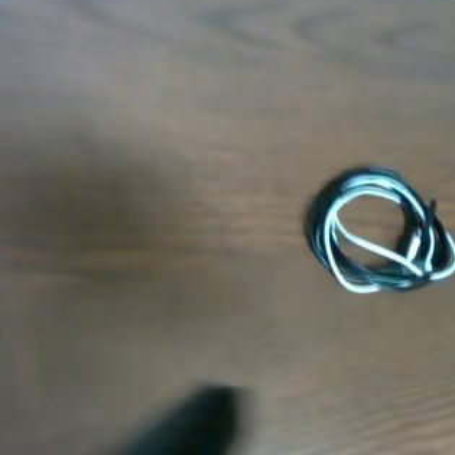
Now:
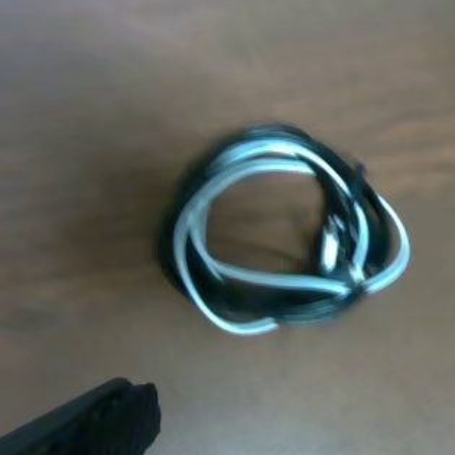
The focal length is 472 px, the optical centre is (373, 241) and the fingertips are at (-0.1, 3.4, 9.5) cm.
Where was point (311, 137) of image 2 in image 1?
[402, 179]
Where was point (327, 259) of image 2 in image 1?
[411, 251]
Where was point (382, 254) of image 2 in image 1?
[441, 261]
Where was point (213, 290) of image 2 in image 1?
[341, 259]
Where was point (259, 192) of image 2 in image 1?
[367, 208]
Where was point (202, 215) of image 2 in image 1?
[338, 212]
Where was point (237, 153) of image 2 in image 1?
[358, 181]
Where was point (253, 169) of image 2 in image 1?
[366, 192]
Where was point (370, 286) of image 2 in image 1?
[433, 276]
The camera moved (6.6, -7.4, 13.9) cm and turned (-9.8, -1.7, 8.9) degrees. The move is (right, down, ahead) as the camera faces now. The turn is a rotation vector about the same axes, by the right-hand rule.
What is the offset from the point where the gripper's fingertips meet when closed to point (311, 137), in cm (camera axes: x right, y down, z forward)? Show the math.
Match in image 1: (402, 179)
Lens distortion: small
Without the rotation = (402, 179) rotated by (9.8, 1.7, -8.9) degrees = (401, 89)
Parallax in x = 401 - 311 = 90 px
Pixels from centre = 401 - 373 = 28 px
Depth = (focal length · move right - pixels from centre · move ahead) / parallax = (472 · 6.6 - 28 · 13.9) / 90 = (3115.2 - 389.2) / 90 = 2726 / 90 = 30.3 cm
Right of the camera = (x - centre x) · depth / focal length = (311 - 373) · 30.3 / 472 = -4.0 cm
Down from the camera = (y - centre y) · depth / focal length = (137 - 241) · 30.3 / 472 = -6.7 cm
Offset = (right, down, depth) - fingertips = (-4.0, -6.7, 30.3) - (-0.1, 3.4, 9.5) = (-3.9, -10.1, 20.8) cm
If I closed now, would that point be between the fingertips? no
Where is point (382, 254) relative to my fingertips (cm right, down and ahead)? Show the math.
Match in image 1: (441, 261)
Lens distortion: small
Without the rotation = (441, 261) rotated by (9.8, 1.7, -8.9) degrees = (452, 168)
Parallax in y = 168 - 254 = -86 px
Pixels from centre = 168 - 241 = -73 px
Depth = (focal length · move down - pixels from centre · move ahead) / parallax = (472 · (-7.4) - (-73) · 13.9) / (-86) = (-3492.8 - (-1014.7)) / (-86) = -2478.1 / (-86) = 28.8 cm
Right of the camera = (x - centre x) · depth / focal length = (382 - 373) · 28.8 / 472 = 0.5 cm
Down from the camera = (y - centre y) · depth / focal length = (254 - 241) · 28.8 / 472 = 0.8 cm
Offset = (right, down, depth) - fingertips = (0.5, 0.8, 28.8) - (-0.1, 3.4, 9.5) = (0.6, -2.6, 19.3) cm
If I closed now, would that point be between the fingertips? no
